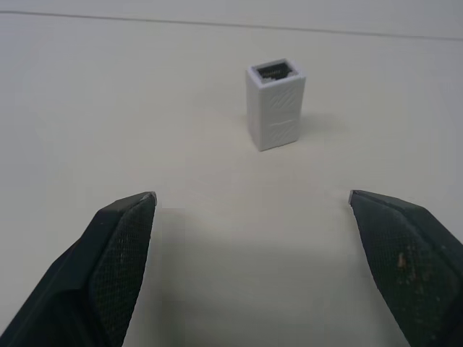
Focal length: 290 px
How much does the white coupler measure along its longest side? Reply in plain English.
Probably 3.6 cm.
How wide should I open the fingers to get around the white coupler? Reply in plain English.
Looks like 2.2 cm.
